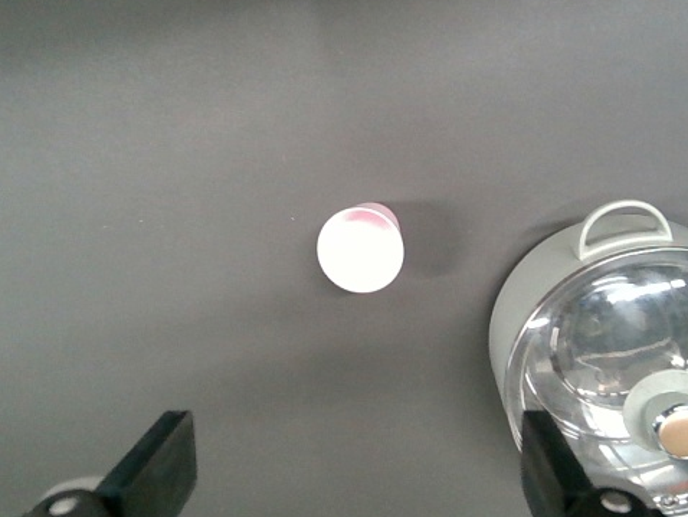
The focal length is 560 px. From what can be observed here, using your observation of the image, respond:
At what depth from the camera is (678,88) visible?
0.485 m

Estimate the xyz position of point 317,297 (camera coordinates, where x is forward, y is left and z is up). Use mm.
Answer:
(596, 27, -41)

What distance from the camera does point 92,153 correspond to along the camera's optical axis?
59.6cm

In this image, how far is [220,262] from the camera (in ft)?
1.981

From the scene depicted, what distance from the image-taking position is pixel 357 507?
2.145 ft

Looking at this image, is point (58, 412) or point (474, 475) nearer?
point (474, 475)

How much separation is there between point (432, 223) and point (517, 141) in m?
0.115

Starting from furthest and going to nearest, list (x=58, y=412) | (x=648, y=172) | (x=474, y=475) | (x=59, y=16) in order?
(x=58, y=412), (x=474, y=475), (x=59, y=16), (x=648, y=172)

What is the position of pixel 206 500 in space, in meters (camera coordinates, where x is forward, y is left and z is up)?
(0.684, 0.162, -0.286)

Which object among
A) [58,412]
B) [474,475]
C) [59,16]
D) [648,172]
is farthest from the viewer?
[58,412]

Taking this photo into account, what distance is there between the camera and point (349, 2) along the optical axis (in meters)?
0.515

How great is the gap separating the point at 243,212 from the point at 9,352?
13.22 inches

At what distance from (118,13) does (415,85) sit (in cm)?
30.2

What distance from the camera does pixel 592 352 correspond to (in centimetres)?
50.9

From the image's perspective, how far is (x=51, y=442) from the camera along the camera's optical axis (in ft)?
2.289

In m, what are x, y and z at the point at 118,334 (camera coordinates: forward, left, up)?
(0.646, 0.251, -0.085)

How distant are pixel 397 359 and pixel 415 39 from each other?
326 mm

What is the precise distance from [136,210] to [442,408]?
39.0 centimetres

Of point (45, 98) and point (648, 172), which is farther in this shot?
point (45, 98)

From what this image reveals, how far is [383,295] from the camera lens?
1.915 ft

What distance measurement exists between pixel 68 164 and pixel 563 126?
0.509 meters

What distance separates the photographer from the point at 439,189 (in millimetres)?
546

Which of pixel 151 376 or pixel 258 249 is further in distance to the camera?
pixel 151 376
